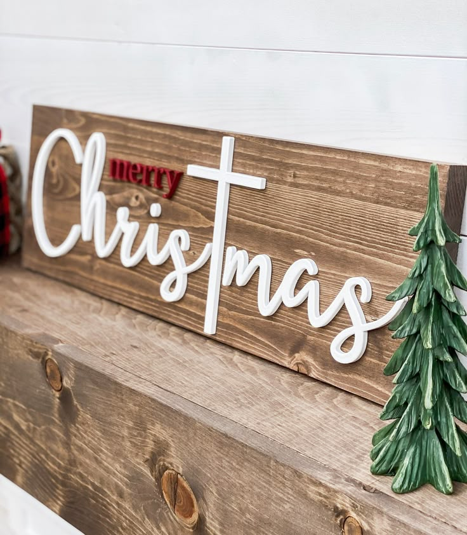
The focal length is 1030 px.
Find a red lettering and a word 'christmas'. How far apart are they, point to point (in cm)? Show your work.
Red lettering: at (144, 175), depth ~ 96.7 cm
Word 'christmas': at (212, 250), depth ~ 91.9 cm
Difference across the image ~ 9.6 cm
Depth difference = 96.7 - 91.9 = 4.8 cm
Distance = sqrt(difference across the image**2 + depth difference**2) = sqrt(9.6**2 + 4.8**2) = 10.7 cm
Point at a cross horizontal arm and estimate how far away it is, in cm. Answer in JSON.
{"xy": [227, 176], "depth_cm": 90.2}
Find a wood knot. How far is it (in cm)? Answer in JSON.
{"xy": [179, 498], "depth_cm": 80.4}
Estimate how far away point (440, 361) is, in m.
0.727
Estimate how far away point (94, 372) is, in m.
0.848
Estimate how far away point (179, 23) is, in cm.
96.3
